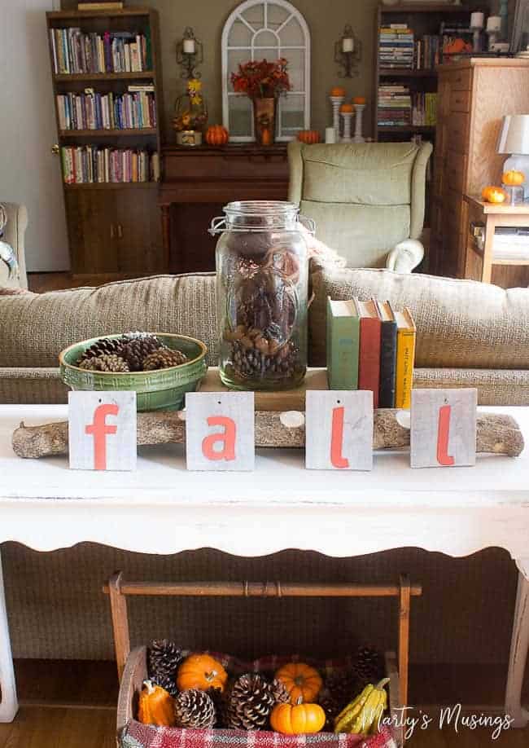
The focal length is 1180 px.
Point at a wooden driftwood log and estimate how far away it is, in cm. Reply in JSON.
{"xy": [269, 433], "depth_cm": 209.2}
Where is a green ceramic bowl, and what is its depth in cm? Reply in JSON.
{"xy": [142, 381], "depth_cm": 213.4}
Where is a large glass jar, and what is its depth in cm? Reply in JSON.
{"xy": [261, 295], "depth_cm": 219.4}
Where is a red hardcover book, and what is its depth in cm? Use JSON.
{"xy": [369, 348], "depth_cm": 213.8}
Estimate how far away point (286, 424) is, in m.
2.09
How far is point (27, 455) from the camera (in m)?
2.11
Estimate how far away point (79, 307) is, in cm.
266.7
